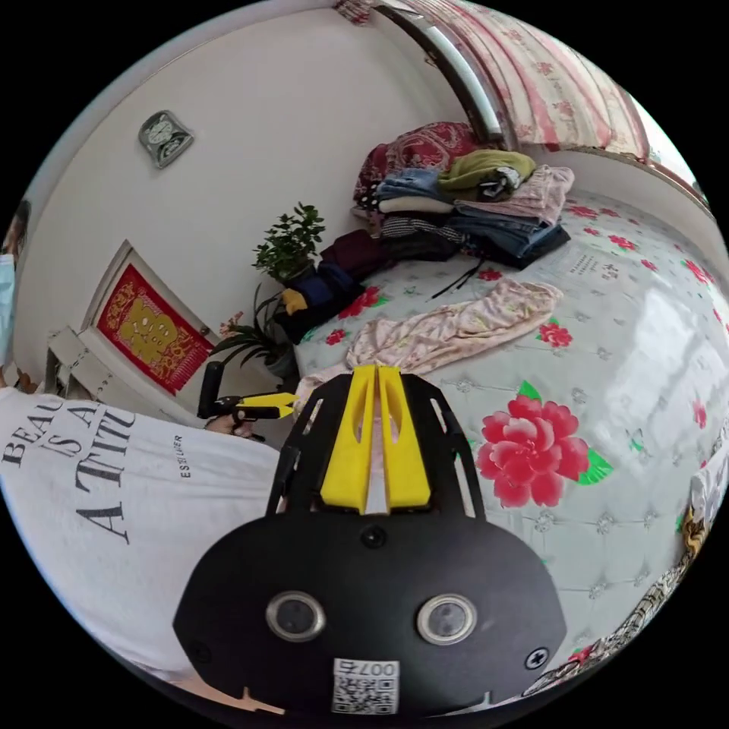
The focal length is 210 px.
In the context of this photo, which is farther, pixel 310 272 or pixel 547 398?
pixel 310 272

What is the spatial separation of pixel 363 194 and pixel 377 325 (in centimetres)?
148.1

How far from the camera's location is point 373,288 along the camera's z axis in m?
1.118

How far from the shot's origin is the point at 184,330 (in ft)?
5.778

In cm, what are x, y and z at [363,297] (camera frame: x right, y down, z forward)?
(-1.2, -40.2, 110.8)

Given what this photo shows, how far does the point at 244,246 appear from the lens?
55.64 inches

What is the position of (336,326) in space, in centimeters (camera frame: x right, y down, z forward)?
(-14.2, -22.3, 103.4)

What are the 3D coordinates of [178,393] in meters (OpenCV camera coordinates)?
(-2.346, 0.273, 2.064)

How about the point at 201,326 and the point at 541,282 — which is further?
the point at 201,326

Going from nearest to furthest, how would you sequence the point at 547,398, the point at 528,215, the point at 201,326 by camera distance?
the point at 547,398 < the point at 528,215 < the point at 201,326

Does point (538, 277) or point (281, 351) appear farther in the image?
point (281, 351)

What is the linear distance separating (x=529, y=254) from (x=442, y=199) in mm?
465

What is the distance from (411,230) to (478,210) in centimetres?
39.2

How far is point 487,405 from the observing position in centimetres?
47.7

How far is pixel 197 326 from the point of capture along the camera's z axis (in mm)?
1816

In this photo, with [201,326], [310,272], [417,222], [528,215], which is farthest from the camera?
[201,326]

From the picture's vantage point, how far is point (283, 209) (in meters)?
1.364

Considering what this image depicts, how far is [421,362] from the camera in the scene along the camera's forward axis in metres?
0.655

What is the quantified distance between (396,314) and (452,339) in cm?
33.5

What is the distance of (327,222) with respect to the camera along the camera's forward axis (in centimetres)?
158.4

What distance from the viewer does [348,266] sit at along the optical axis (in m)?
1.087

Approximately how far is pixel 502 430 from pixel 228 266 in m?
2.064

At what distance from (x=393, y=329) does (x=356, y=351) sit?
0.169 m
